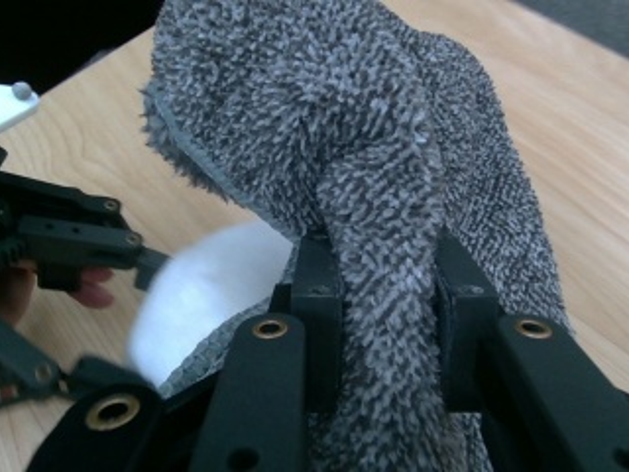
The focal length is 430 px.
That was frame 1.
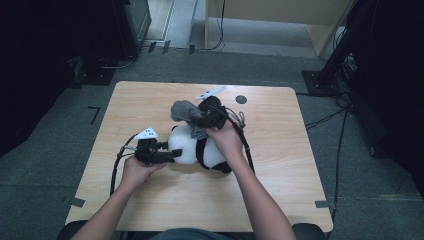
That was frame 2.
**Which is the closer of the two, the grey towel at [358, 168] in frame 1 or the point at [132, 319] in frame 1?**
the grey towel at [358, 168] in frame 1

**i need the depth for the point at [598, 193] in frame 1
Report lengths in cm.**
approximately 26.5 cm

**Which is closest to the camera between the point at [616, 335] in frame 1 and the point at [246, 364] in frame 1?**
the point at [246, 364] in frame 1

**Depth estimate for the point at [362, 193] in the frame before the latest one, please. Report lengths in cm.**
approximately 8.5 cm

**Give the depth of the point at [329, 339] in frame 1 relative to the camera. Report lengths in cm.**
approximately 7.5 cm

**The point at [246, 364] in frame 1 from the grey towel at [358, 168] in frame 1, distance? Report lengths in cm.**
approximately 4.5 cm

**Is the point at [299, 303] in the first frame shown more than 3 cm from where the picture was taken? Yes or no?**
yes

